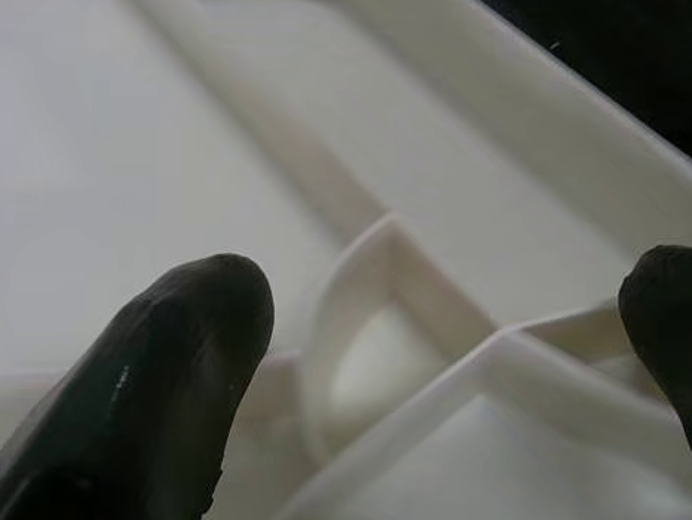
From where this photo was taken, how far away is the point at [418, 281] in m? Digits only.

0.113

how far away is the point at [611, 385] from the camera in this shot
In m, please. Digits only.

0.096

How much extra distance from the camera does the point at [369, 8] have compared with the point at [379, 505] in m? Digits only.

0.068

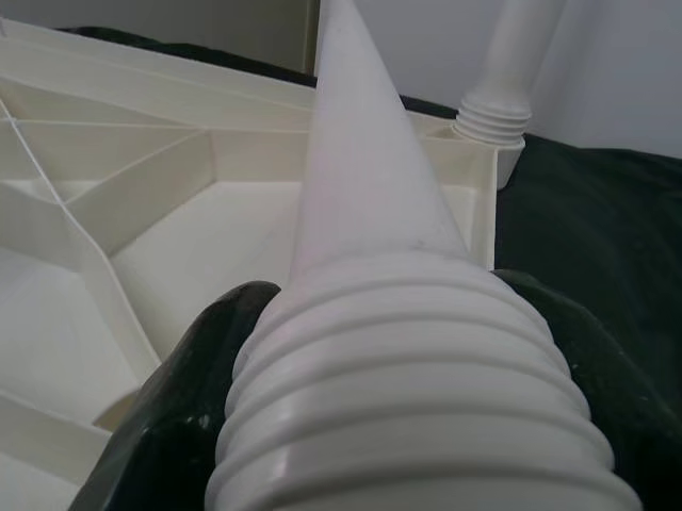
From where this photo was taken, how far away is the point at [594, 54] in m? Digits only.

0.347

how far away is the point at [396, 443] from the camera in this shot
In m, please. Digits only.

0.051

How much extra distance from the camera does the point at [631, 275] have compared with the point at [459, 390] in m? Digits only.

0.204

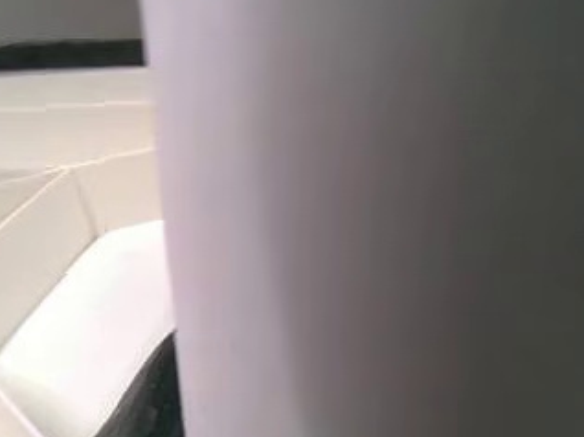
From where this photo was taken, how far away is the point at [217, 263] in m? Digits only.

0.058

how far away is the point at [144, 430] from the camera in this shot
In m, please. Digits only.

0.066

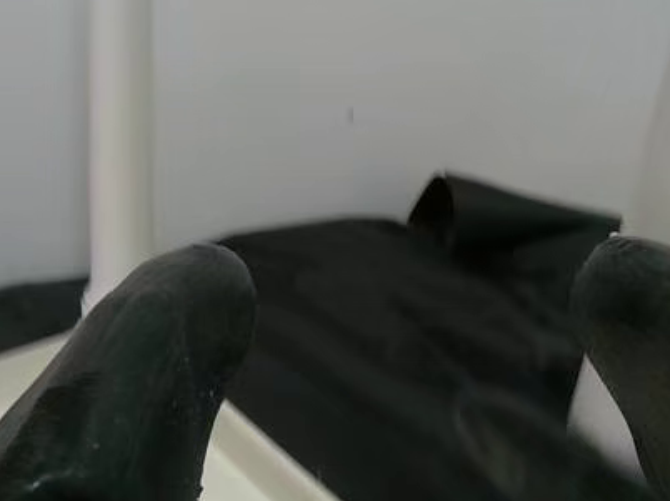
From where this photo was taken, how far away is the point at [180, 312] in m? Digits only.

0.077

how far away is the point at [187, 353] from the camera in this shot
In m, please. Digits only.

0.074

